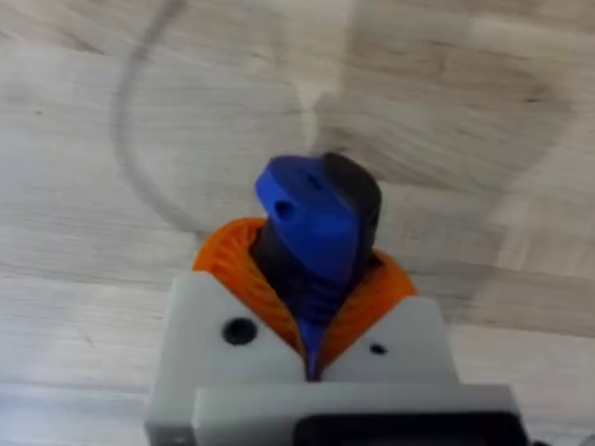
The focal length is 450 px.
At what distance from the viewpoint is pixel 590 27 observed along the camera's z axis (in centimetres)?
22.2

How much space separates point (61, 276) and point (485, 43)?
275 millimetres

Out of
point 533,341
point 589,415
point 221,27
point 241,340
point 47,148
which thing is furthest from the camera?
point 589,415

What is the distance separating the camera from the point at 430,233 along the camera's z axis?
272mm

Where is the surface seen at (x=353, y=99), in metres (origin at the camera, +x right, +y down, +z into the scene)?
(0.030, -0.065, 0.236)

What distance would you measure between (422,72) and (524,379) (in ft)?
0.766

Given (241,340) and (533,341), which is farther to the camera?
(533,341)

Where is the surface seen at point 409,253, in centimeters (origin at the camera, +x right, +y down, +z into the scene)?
(6.9, 1.9, 27.8)

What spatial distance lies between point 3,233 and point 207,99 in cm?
14.8

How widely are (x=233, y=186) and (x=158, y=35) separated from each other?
0.282ft

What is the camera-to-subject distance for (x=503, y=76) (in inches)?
9.13

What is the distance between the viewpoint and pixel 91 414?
329mm

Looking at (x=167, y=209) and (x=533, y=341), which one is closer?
(x=167, y=209)

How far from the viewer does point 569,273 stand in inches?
11.25

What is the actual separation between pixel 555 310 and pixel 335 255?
0.210 meters

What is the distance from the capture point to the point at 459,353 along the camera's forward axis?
313 millimetres

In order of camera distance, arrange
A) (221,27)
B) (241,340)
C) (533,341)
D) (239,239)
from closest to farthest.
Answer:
(241,340) → (239,239) → (221,27) → (533,341)

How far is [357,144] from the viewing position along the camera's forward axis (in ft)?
0.812

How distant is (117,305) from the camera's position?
0.291 m

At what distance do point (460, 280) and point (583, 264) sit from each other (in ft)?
0.254

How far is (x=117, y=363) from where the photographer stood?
311 mm

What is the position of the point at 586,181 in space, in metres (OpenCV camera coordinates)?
(0.167, -0.024, 0.259)

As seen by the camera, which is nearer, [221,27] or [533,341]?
[221,27]
